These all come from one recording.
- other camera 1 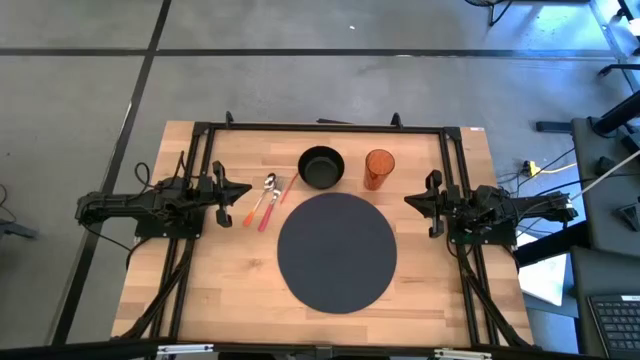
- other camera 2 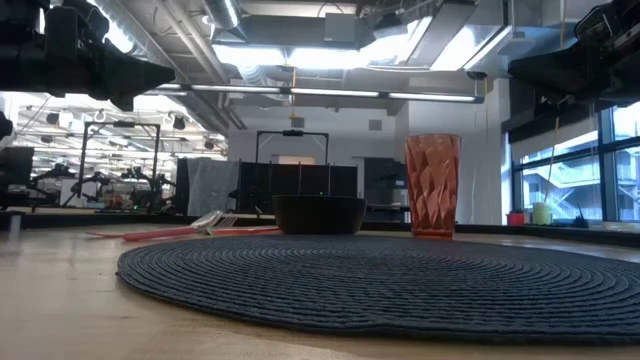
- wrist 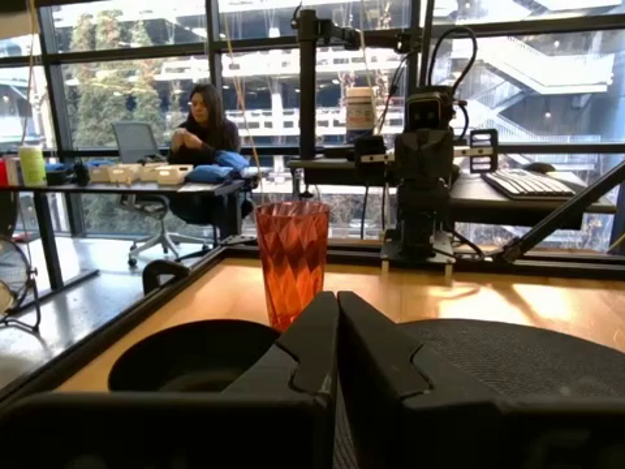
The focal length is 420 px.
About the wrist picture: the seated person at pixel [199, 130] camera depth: 2.83 m
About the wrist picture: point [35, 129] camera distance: 3.76 m
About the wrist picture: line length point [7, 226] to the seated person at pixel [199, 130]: 1.52 m
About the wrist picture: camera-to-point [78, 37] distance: 3.50 m
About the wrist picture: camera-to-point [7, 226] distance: 2.84 m
